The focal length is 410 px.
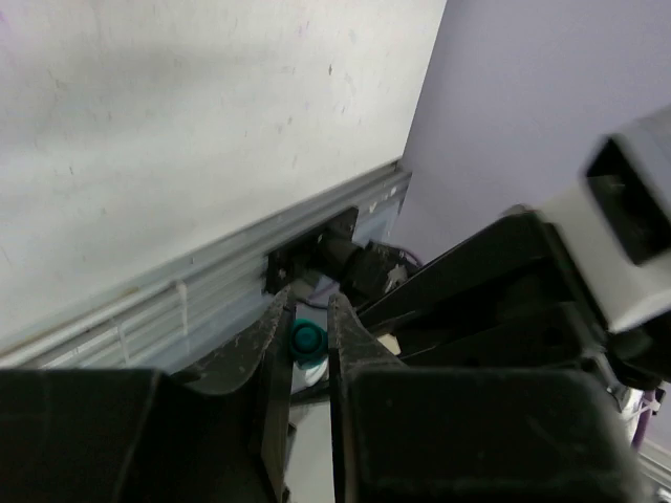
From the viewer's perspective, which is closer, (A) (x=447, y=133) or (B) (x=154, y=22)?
(B) (x=154, y=22)

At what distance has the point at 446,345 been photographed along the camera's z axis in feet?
0.554

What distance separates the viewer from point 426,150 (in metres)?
0.739

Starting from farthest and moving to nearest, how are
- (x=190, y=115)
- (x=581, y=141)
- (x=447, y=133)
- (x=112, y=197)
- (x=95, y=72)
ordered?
(x=447, y=133) > (x=581, y=141) > (x=190, y=115) > (x=112, y=197) > (x=95, y=72)

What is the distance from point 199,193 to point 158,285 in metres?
0.093

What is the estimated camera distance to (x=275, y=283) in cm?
52.8

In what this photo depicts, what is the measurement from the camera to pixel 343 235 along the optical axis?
57.9 cm

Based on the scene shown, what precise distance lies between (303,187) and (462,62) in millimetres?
360

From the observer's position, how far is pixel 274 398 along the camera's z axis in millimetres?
90

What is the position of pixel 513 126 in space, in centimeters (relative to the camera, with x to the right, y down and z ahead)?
(29.2, -20.3, 64.3)

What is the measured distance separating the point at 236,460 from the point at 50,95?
0.248m

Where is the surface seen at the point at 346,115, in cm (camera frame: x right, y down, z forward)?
(2.3, -17.0, 50.0)

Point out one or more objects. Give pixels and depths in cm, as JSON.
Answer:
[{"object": "dark teal pen cap", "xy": [306, 340], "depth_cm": 13.1}]

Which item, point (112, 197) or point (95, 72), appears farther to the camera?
point (112, 197)

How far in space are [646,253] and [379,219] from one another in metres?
0.622

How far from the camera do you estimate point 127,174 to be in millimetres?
290

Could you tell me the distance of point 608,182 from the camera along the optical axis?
0.148 metres

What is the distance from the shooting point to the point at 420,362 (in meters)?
0.172
